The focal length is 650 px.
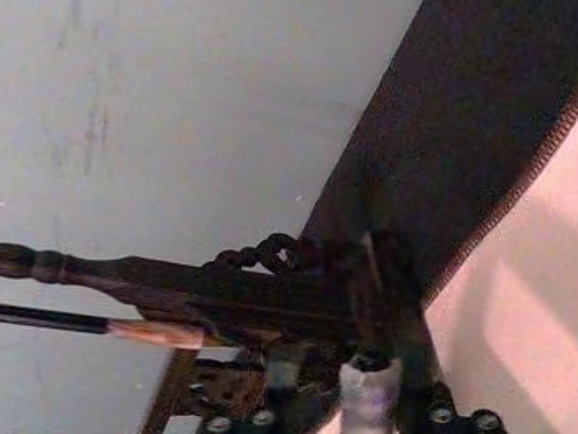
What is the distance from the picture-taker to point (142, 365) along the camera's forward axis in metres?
0.618

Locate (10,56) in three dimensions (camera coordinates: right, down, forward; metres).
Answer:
(-0.155, -0.090, 0.360)

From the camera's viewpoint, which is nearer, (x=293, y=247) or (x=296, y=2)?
(x=293, y=247)

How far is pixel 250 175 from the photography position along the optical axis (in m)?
0.445

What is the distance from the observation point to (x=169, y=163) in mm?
431

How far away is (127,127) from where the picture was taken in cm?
40.5

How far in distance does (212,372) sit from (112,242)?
20.8 centimetres

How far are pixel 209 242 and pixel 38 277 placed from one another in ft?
0.831

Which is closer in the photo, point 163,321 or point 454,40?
point 163,321

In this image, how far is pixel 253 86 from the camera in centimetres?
38.9

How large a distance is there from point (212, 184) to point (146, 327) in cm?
20.1

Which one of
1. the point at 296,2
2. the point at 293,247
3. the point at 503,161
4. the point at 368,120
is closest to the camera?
the point at 503,161

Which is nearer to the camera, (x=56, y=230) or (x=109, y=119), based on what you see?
(x=109, y=119)

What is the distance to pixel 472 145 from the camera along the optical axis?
0.282m

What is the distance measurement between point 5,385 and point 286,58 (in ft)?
1.437

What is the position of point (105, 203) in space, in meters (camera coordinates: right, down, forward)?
(-0.126, -0.010, 0.454)

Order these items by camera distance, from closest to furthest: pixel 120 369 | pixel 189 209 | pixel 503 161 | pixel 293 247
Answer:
pixel 503 161
pixel 293 247
pixel 189 209
pixel 120 369

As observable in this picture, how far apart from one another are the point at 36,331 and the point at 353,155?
326mm

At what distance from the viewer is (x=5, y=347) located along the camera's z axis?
57.7 centimetres

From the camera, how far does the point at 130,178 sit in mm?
439

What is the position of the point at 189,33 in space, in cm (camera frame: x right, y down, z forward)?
(-5.6, -10.3, 35.8)

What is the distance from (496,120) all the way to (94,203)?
11.47 inches

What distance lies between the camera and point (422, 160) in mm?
323
